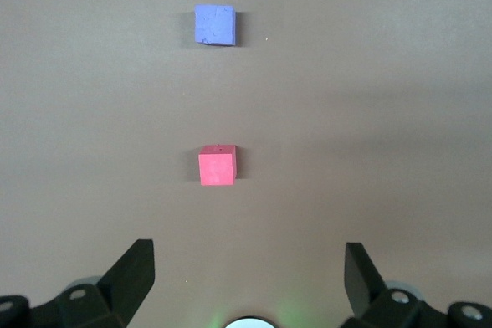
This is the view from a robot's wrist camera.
**Question:** Relative to the purple-blue cube at 214,19, does the gripper go away from or toward it when sliding slightly left in the camera's view?
**Answer:** toward

**Question:** In image coordinates where y increases downward, which object has the bigger y value: the purple-blue cube at 214,19 or the pinkish-red cube at 216,157?
**Answer:** the pinkish-red cube

